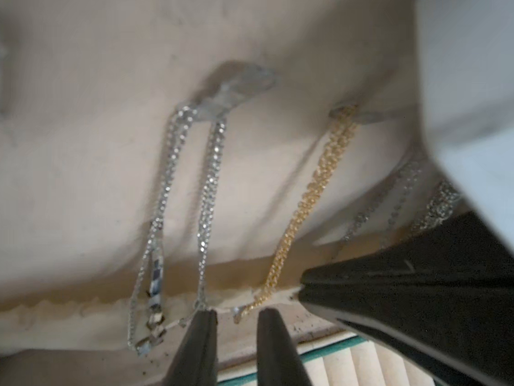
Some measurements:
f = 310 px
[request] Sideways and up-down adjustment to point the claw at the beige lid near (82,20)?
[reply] left 2.5 cm, up 8.3 cm
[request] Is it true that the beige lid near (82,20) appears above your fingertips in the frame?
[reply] yes
